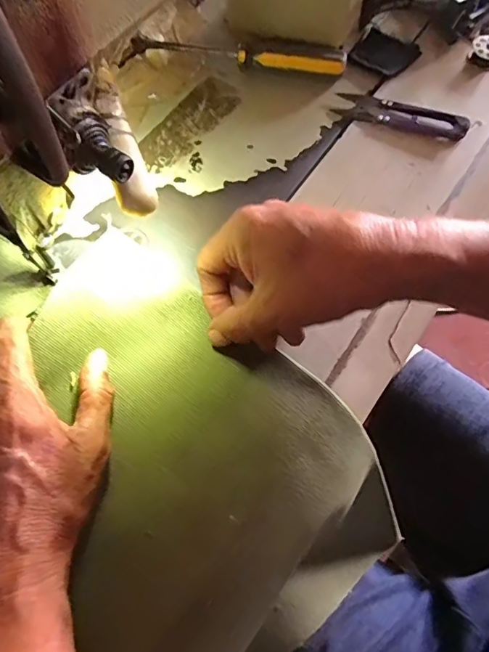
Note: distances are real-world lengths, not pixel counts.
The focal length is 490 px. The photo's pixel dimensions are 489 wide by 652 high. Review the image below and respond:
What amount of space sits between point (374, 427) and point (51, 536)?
0.330 m

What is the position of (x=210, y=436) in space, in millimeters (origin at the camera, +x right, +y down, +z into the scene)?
(-20, 65, 287)

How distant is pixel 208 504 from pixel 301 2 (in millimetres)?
362

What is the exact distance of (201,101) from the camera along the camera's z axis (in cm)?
38.8

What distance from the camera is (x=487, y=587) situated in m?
0.371

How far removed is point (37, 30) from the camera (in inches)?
6.59

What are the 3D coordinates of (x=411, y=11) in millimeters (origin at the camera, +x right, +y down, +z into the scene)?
(141, -266, 413)

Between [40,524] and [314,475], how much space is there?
5.94 inches

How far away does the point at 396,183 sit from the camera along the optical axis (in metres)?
0.355

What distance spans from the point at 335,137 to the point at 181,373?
0.218m

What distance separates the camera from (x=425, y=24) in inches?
15.95

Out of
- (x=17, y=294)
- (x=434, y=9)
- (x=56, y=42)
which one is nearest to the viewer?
(x=56, y=42)

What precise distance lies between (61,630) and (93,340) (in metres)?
0.151

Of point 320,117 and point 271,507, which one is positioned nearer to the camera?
point 271,507

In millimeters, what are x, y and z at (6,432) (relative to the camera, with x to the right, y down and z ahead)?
(-111, 50, 228)

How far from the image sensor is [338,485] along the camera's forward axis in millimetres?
303

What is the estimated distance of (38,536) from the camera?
0.233 meters

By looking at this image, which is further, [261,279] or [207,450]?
[207,450]

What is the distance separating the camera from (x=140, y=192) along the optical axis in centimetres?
22.8

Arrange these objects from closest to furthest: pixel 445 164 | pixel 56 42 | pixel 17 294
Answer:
1. pixel 56 42
2. pixel 17 294
3. pixel 445 164

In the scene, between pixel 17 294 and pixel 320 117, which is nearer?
pixel 17 294

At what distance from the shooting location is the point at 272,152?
0.369 meters

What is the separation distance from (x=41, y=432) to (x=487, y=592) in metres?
0.345
